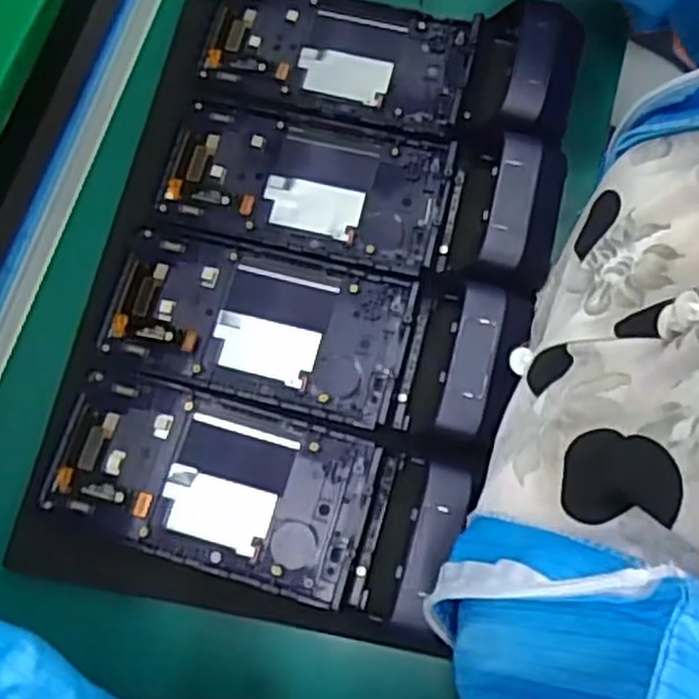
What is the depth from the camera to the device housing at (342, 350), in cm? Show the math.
Edge pixels: (107, 306), (510, 375)
Physical size across the view: about 21.4 cm
Size in pixels = sqrt((510 - 107)^2 + (375 - 306)^2) = 409 px
Focal length: about 770 px
Distance = focal length * physical size / size in pixels = 770 * 21.4 / 409 = 40.3 cm
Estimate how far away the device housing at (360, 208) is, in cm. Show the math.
Edge pixels: (164, 169), (555, 218)
Physical size across the view: about 22.0 cm
Size in pixels = sqrt((555 - 164)^2 + (218 - 169)^2) = 394 px
Distance = focal length * physical size / size in pixels = 770 * 22.0 / 394 = 43.0 cm
